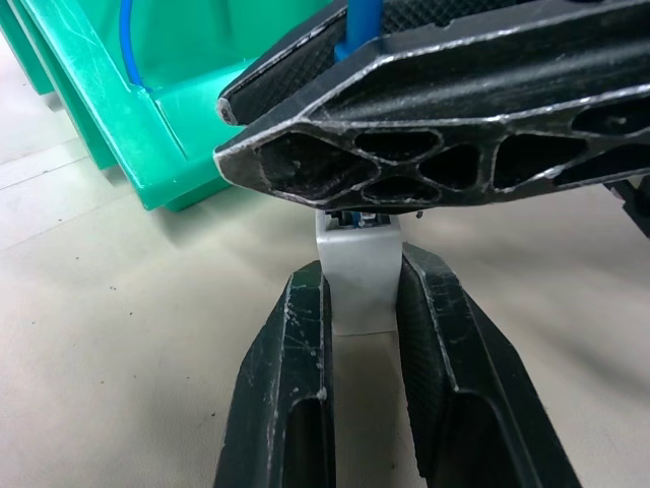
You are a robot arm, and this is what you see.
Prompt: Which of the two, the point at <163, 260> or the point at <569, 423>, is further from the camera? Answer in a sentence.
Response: The farther one is the point at <163, 260>.

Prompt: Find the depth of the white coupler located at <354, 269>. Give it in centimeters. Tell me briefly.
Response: 8.8 cm from the camera.

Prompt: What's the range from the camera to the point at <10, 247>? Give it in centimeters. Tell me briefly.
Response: 12.9 cm.

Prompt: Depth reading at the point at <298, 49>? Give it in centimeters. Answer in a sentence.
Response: The point at <298, 49> sits about 8.1 cm away.

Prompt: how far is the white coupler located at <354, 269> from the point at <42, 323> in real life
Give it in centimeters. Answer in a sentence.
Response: It comes to 8.7 cm.

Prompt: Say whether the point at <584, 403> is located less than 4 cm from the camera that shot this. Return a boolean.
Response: False

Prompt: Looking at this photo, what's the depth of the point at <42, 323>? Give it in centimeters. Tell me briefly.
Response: Estimated at 10.7 cm.

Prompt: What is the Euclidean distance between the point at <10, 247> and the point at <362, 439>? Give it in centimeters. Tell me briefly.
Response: About 12.6 cm.

